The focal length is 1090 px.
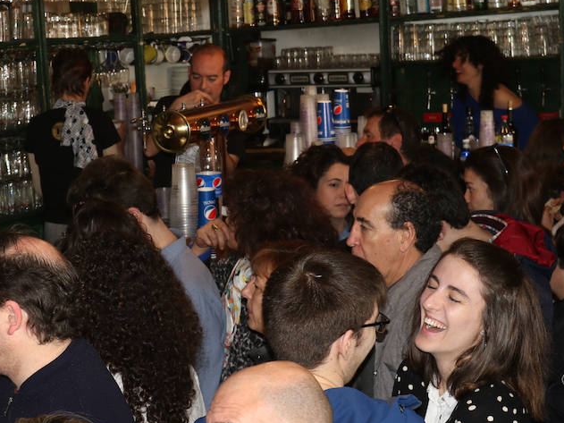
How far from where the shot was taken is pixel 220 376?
11.6 ft

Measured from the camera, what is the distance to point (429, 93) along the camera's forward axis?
781cm

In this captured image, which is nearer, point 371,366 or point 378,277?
point 378,277

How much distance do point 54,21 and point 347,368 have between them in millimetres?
4513

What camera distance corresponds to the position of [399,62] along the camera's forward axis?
307 inches

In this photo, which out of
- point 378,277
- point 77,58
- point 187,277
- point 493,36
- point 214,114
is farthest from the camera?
point 493,36

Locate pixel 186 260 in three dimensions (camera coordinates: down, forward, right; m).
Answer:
(0.16, 3.54, -0.31)

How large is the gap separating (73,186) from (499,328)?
1.85 metres

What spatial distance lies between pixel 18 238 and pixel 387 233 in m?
1.27

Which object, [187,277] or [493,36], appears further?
[493,36]

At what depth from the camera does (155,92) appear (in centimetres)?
776

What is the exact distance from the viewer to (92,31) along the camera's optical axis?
6.84 metres

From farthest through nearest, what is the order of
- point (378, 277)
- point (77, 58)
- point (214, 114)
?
point (77, 58) → point (214, 114) → point (378, 277)

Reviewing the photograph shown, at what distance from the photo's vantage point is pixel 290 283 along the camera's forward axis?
2.59 metres

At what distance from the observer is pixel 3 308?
7.93 feet

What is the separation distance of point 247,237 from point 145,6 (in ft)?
13.5

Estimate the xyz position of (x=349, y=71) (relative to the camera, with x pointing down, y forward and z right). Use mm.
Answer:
(-1006, 7872, 477)

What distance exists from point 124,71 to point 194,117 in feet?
10.3

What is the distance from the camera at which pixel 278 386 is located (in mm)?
1985

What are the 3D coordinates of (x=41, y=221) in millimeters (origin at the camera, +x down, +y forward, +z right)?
(59, 6329, -1409)

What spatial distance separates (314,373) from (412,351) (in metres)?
0.47

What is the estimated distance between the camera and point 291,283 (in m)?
2.59

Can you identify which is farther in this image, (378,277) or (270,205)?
(270,205)
